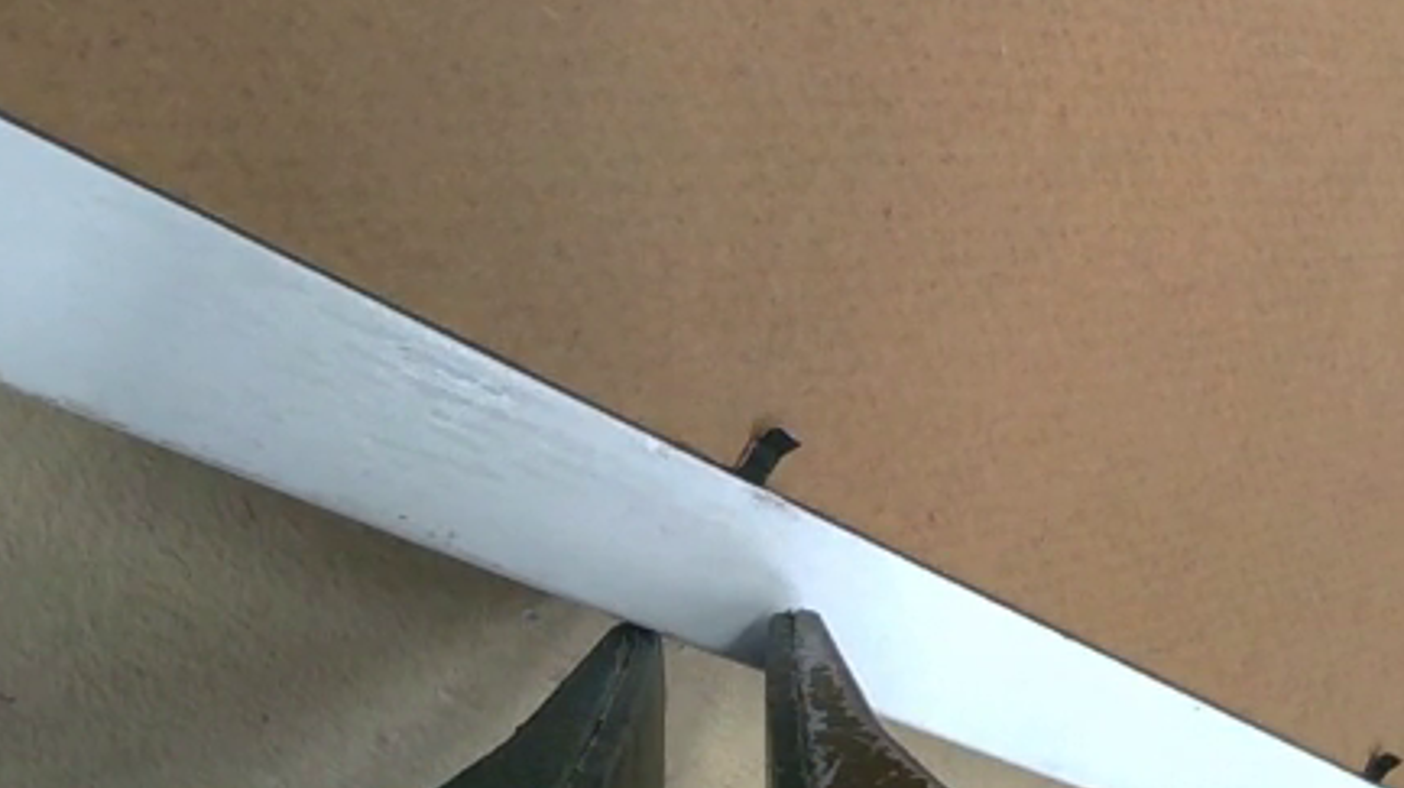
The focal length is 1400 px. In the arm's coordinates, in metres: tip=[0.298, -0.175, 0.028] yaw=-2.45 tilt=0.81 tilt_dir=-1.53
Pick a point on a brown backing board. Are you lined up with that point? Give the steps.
Brown backing board: at (1048, 56)
Going straight down, the gripper lands at: (695, 631)
Error right in the image ≈ 0.050 m
Error up in the image ≈ 0.061 m
Image right, in the arm's axes = (cos(yaw), sin(yaw)) = (cos(-2.45), sin(-2.45)) = (-0.770, -0.638)
Image up, in the arm's axes = (-sin(yaw), cos(yaw)) = (0.638, -0.770)
Move = error right · image right + error up · image up = 0.050 · (-0.770, -0.638) + 0.061 · (0.638, -0.770) = (0.000, -0.079) m
Target = tip + move = (0.298, -0.175) + (0.000, -0.079) = (0.298, -0.254) m
Length of the move = √(0.000² + (-0.079)²) = 0.079 m
Lined up (within 0.02 m)? 0.079 ≥ 0.02, so no
